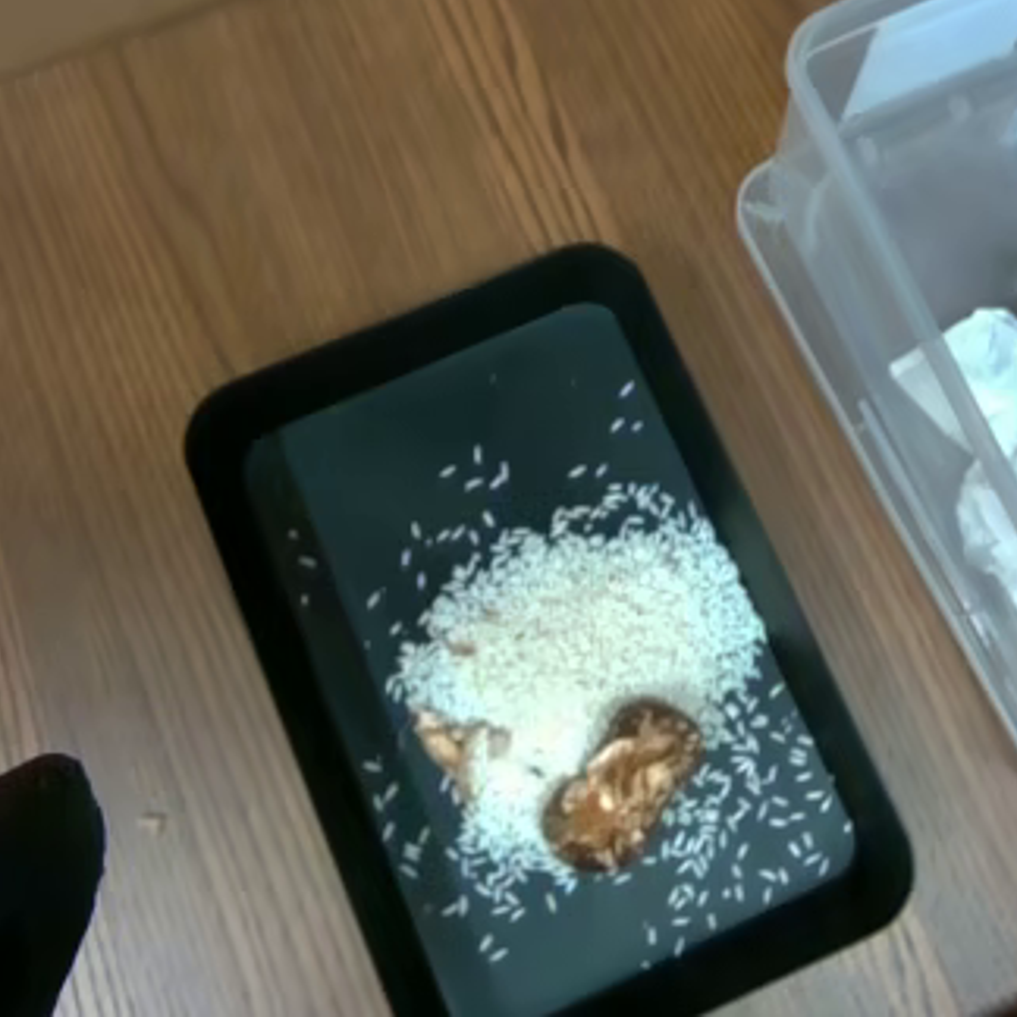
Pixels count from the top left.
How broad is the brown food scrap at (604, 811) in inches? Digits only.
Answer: 1.3
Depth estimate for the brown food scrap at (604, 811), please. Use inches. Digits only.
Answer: 15.0
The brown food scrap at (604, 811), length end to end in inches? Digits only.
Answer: 2.7
